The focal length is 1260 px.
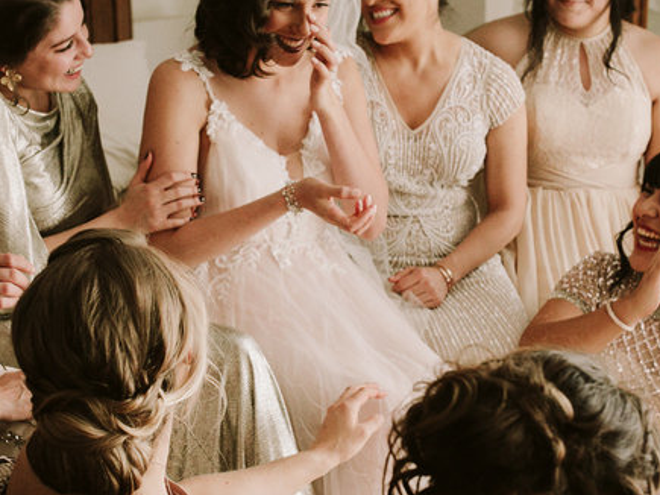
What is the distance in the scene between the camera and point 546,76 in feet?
9.44

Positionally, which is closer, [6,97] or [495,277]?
[6,97]

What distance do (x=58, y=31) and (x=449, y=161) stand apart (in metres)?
0.91

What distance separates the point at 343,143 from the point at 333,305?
0.31 metres

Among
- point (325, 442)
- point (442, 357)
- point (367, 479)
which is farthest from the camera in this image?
point (442, 357)

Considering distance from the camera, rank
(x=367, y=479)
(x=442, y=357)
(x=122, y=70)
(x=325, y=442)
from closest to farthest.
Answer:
(x=325, y=442), (x=367, y=479), (x=442, y=357), (x=122, y=70)

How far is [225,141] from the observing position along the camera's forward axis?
2.33 meters

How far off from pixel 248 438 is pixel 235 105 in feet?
2.24

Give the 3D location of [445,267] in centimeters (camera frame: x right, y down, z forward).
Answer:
(24, 4, 267)

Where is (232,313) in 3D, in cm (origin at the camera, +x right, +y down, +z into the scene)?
(-18, 12, 230)

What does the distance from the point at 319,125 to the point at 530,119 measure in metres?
0.66

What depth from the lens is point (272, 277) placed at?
7.69 feet

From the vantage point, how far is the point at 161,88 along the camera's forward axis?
2329 mm

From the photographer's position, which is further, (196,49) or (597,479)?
(196,49)

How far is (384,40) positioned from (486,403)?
174 centimetres

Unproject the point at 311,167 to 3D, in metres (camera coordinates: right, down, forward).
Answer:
(-0.04, -0.15, 2.44)

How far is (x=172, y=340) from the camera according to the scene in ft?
4.12

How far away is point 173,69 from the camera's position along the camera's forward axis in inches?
92.2

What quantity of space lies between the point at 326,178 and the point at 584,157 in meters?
0.72

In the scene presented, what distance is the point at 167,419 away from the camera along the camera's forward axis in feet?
4.28

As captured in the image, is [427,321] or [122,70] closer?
[427,321]

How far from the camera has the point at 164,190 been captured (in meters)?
2.23

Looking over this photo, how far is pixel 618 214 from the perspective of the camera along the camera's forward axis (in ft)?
9.44
